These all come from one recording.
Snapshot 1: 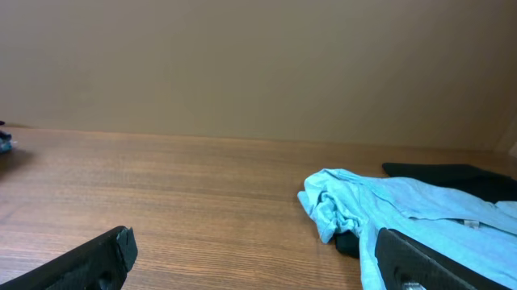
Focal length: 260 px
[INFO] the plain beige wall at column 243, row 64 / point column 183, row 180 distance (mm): 271
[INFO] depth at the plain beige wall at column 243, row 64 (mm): 556
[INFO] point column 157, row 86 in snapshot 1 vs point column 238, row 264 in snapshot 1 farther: point column 157, row 86 in snapshot 1
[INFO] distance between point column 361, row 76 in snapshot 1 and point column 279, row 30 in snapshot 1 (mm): 195
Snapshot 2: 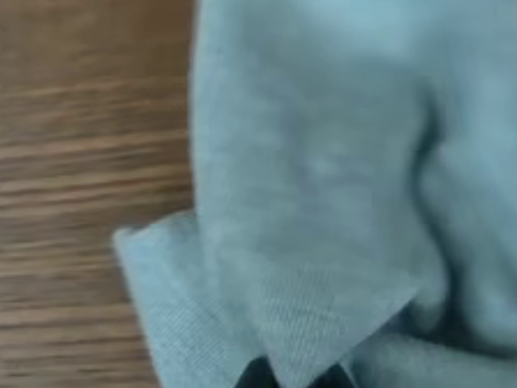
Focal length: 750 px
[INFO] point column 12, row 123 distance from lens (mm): 121
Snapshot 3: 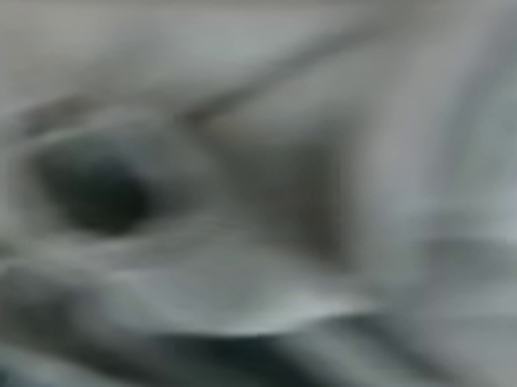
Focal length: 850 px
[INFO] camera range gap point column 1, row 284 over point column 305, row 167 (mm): 27
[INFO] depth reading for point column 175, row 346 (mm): 200
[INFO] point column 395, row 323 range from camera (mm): 185
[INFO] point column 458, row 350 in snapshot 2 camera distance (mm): 104
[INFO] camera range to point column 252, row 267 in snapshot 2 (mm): 101
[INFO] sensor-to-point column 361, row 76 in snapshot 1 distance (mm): 547
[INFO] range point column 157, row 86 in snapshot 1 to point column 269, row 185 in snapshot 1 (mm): 349
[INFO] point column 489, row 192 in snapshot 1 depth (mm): 428
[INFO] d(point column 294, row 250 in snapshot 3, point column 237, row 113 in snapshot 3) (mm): 32
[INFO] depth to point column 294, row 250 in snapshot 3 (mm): 186
